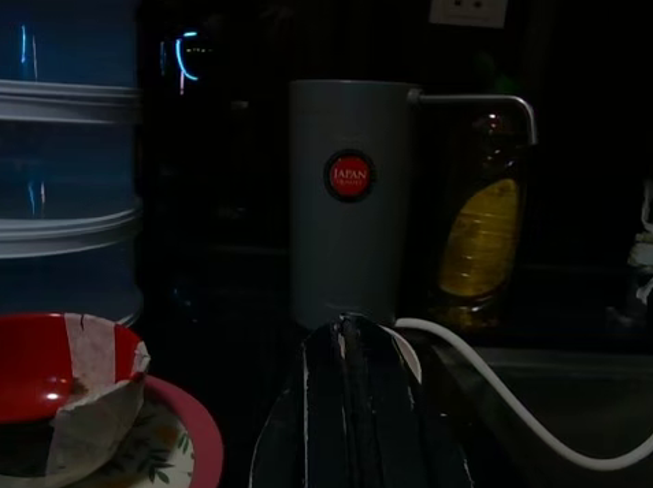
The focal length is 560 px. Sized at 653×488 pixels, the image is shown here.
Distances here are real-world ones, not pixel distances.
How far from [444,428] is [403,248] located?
46.6 cm

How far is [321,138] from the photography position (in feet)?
1.61

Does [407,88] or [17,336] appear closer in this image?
[17,336]

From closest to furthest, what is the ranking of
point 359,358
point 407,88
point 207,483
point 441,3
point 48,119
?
point 359,358 < point 207,483 < point 48,119 < point 407,88 < point 441,3

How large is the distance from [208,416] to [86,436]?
101mm

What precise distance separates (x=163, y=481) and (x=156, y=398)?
8.2cm

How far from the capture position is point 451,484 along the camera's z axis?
0.07 m

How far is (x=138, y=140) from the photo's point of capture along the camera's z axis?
532 millimetres

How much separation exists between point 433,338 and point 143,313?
293 millimetres

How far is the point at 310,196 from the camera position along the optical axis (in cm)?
50.9

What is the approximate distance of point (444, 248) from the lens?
61.1 cm

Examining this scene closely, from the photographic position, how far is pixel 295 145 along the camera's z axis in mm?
517

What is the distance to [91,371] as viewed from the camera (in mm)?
340

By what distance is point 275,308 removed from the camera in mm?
589

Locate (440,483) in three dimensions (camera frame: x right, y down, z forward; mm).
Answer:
(14, 30, 69)

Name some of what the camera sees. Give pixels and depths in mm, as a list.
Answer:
- grey canister [351,201]: 496 mm

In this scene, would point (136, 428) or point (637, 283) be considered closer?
point (136, 428)

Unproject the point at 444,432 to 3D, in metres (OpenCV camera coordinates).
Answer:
(0.016, 0.026, 0.078)
